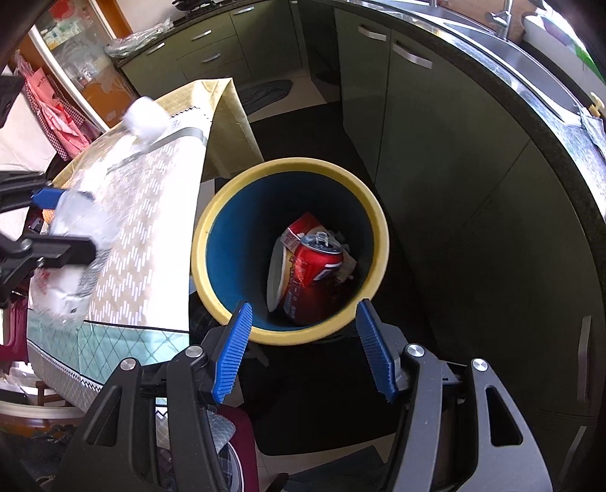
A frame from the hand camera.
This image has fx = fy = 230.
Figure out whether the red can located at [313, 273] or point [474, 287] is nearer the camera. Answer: red can located at [313, 273]
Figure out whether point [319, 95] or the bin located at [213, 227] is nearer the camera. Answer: bin located at [213, 227]
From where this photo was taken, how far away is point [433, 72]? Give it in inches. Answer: 11.2
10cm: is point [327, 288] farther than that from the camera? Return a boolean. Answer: True
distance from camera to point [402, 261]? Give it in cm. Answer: 81.3
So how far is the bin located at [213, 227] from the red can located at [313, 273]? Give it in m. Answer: 0.142
